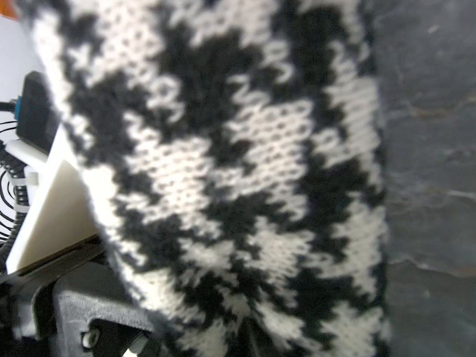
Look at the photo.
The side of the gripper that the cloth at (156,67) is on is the left.
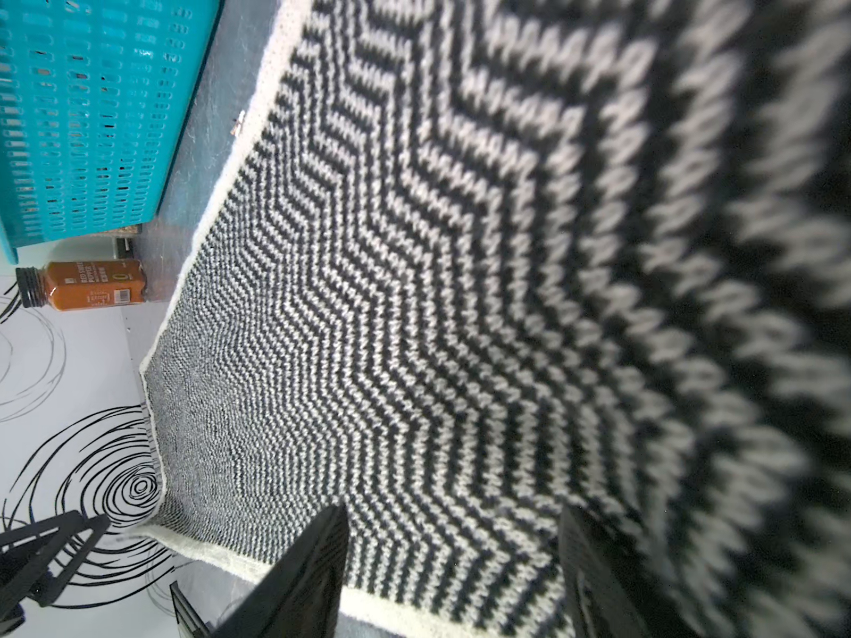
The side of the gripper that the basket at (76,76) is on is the left.
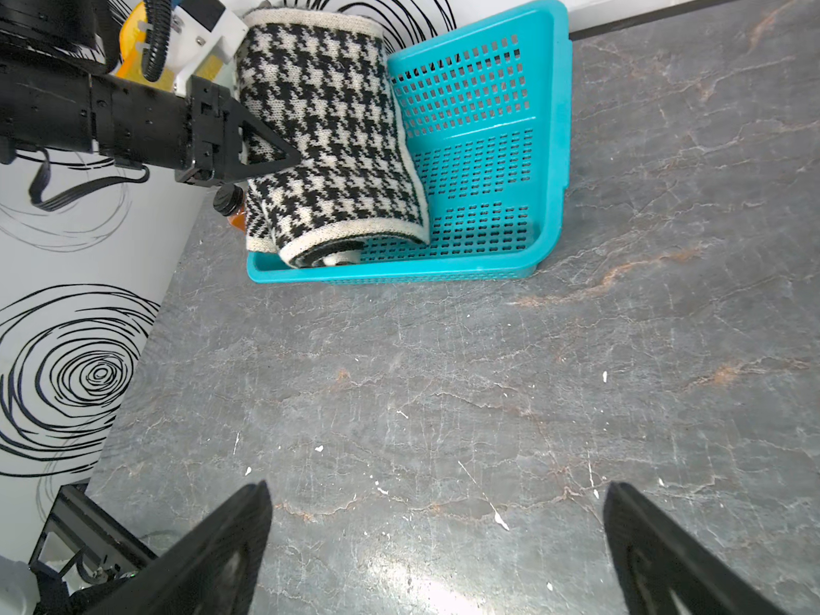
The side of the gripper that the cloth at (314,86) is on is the left.
